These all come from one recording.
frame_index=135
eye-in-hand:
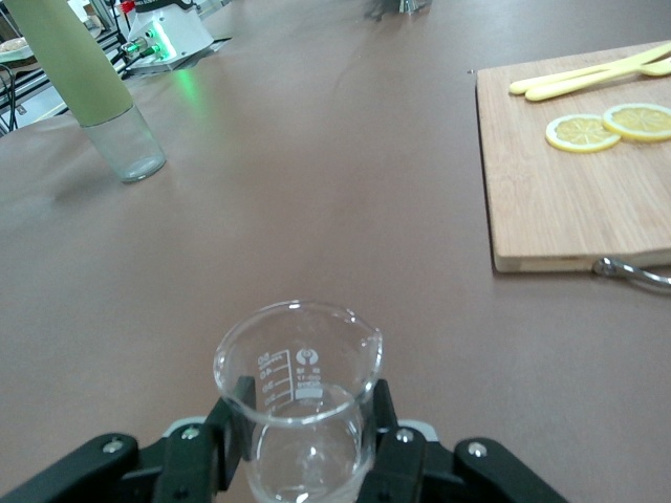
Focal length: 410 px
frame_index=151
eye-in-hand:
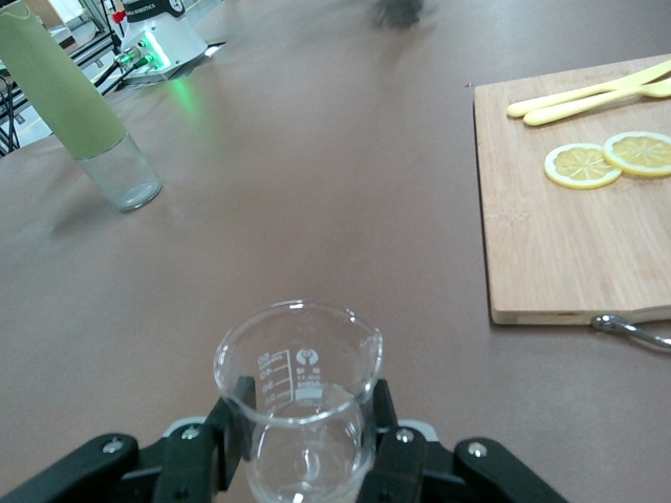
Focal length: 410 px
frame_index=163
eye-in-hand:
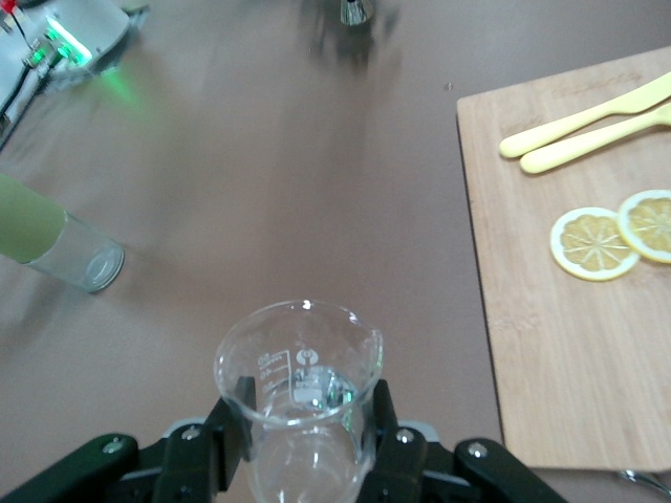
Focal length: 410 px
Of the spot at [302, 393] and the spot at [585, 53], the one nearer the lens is the spot at [302, 393].
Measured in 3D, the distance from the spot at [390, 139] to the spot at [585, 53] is 20.3 cm.
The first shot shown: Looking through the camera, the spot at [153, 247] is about 41.1 cm away.
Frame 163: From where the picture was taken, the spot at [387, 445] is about 11.0 cm away.
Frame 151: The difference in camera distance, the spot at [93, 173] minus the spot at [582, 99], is 11.0 cm.
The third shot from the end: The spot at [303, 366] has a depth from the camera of 16.7 cm.
